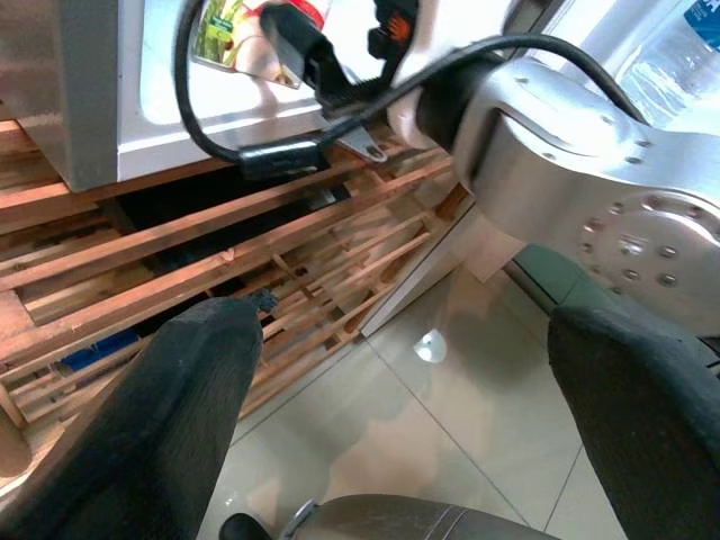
I'm wondering how far the surface at (368, 107) is from the surface at (612, 108). [inches] Roughly is fine. Number only.
4
The surface at (662, 72) is how far from the camera in inches? Roughly is fine. Number only.
14
How much larger is the depth of the surface at (468, 453) than that of the surface at (60, 125) in inches? Roughly is fine. Number only.
29
I want the one farther from the camera, the surface at (368, 107) or the surface at (168, 387).
surface at (368, 107)
How far off is the surface at (493, 65) from whoever took this picture in inches? Roughly is fine. Number only.
7
How far into the scene is the surface at (612, 108), counting from the camera in inches? Roughly is fine. Number only.
7
Could you tell me how far apart the surface at (662, 72) and the surface at (168, 387) really are in inches? Roughly is fine. Number only.
17
